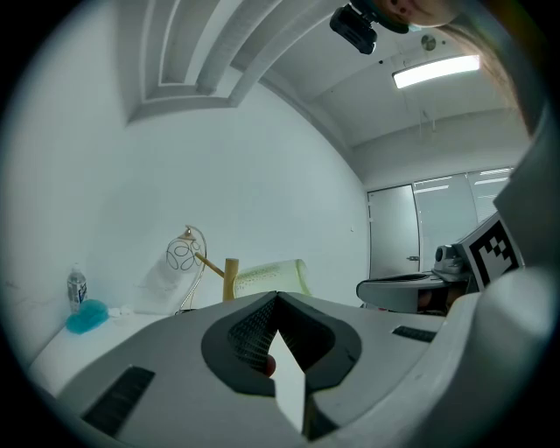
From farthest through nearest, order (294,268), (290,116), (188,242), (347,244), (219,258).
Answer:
(347,244) > (290,116) > (219,258) > (188,242) > (294,268)

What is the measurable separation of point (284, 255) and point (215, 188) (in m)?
0.583

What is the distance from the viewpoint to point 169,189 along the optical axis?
471 mm

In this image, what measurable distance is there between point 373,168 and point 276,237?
2834 millimetres

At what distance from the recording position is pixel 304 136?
46.22 inches

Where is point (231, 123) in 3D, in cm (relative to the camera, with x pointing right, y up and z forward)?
(-29.8, 61.4, 67.8)

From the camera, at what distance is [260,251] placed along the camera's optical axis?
748 mm

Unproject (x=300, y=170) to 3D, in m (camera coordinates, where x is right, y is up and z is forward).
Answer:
(0.174, 0.444, 1.059)

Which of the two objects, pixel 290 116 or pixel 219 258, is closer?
pixel 219 258

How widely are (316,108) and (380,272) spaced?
10.158ft

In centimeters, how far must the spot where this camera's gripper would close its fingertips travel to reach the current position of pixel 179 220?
59.1

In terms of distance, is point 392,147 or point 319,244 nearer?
point 319,244

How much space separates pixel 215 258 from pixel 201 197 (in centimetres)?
29.8

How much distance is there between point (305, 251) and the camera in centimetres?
101.1

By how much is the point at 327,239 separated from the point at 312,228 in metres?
0.265

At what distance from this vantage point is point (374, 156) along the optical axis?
2336 millimetres

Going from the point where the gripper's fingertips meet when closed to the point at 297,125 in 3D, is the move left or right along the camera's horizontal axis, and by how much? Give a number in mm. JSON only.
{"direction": "right", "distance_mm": 170}

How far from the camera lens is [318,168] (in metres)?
1.253

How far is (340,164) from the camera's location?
5.589ft

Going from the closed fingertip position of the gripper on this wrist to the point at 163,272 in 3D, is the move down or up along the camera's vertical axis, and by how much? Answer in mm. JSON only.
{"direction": "down", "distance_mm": 154}

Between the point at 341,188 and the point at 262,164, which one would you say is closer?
the point at 262,164

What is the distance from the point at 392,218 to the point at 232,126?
9.169 feet

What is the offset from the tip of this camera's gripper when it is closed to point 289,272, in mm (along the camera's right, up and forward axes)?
(4, -10, 52)

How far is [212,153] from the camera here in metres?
0.604

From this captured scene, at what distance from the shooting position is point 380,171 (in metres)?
2.253

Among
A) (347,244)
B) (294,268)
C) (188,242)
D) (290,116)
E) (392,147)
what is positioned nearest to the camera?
(294,268)

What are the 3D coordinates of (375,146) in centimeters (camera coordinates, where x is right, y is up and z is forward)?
(213.3, 170.4, 231.8)
